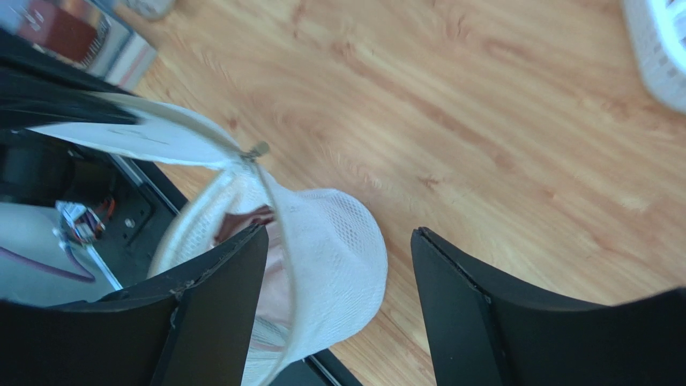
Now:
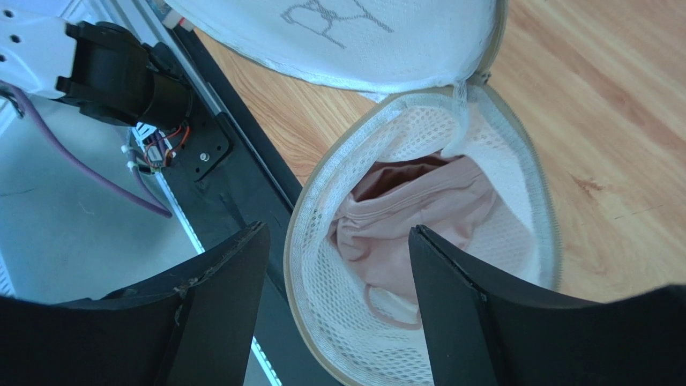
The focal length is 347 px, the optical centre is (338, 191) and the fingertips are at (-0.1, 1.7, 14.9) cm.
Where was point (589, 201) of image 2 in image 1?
[432, 193]
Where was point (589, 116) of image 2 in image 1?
[419, 130]
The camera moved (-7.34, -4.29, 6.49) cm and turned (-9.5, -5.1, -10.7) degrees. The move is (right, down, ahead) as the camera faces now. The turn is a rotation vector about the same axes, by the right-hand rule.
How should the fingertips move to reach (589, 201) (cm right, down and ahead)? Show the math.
In image 1: (432, 193)
Lens distortion: small
Without the rotation = (432, 193) rotated by (9.5, 5.1, 10.7) degrees = (470, 156)
Disparity in x = 470 - 589 = -119 px
Pixels from centre = 470 - 338 = 132 px
Depth = (focal length · move right - pixels from centre · move ahead) / disparity = (347 · (-7.34) - 132 · 6.49) / (-119) = (-2546.98 - 856.68) / (-119) = -3403.66 / (-119) = 28.6 cm
Right of the camera ≈ 21.0 cm
Down from the camera ≈ 0.8 cm
Offset = (right, down, depth) - fingertips = (21.0, 0.8, 28.6) - (-0.1, 1.7, 14.9) = (21.1, -0.9, 13.7) cm
Between the fingers? no
